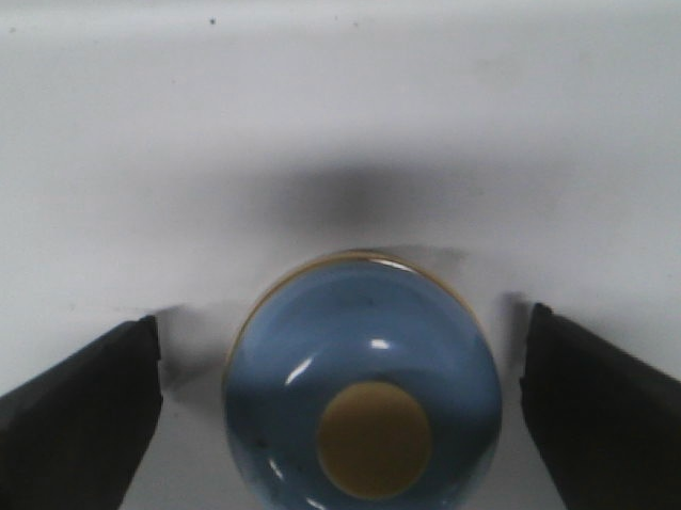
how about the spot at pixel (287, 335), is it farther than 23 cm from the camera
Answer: No
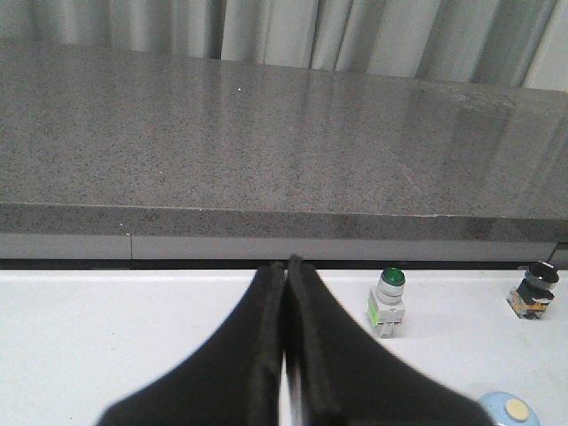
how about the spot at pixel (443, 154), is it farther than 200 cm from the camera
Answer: No
